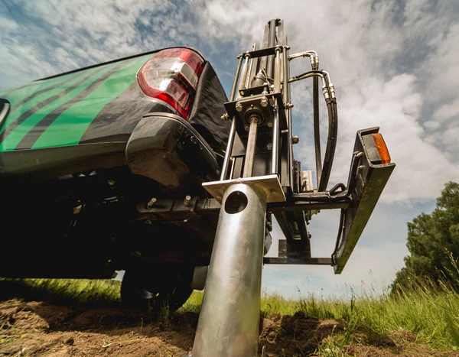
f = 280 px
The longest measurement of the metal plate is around 286 millimetres.
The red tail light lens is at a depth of 1516 millimetres.
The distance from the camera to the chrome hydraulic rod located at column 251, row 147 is 1151 millimetres.
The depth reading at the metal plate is 995 millimetres.
